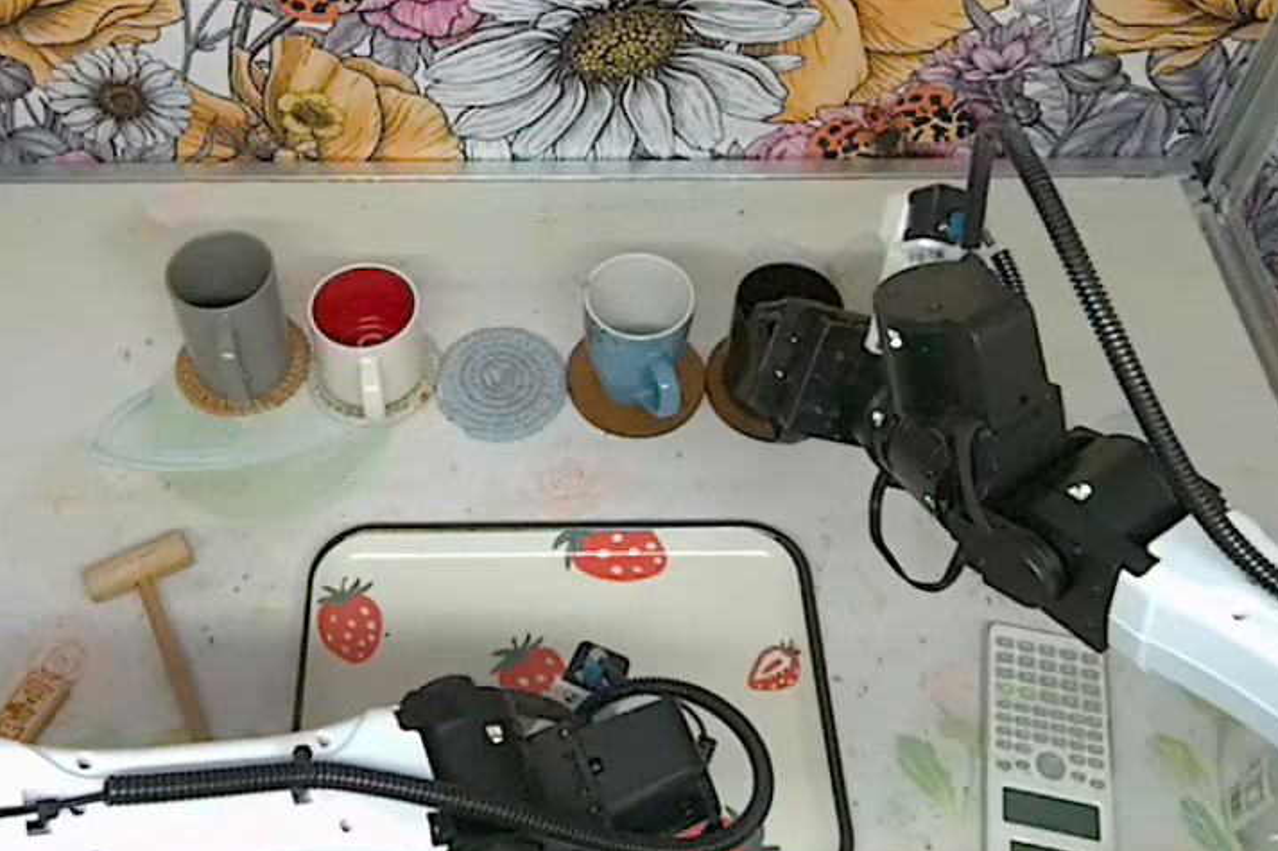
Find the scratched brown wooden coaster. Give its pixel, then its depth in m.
(717, 369), 1.089 m
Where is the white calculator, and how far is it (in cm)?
(1051, 792), 86.5 cm
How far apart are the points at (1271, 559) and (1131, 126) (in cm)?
83.0
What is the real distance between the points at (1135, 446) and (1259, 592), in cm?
8.4
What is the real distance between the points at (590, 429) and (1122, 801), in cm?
44.4
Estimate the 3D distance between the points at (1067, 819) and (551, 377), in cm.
47.8
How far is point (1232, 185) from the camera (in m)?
1.274
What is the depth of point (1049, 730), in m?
0.889
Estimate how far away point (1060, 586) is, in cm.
57.1
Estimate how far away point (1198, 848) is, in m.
0.857
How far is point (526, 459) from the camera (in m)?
1.050
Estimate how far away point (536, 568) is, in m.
0.986
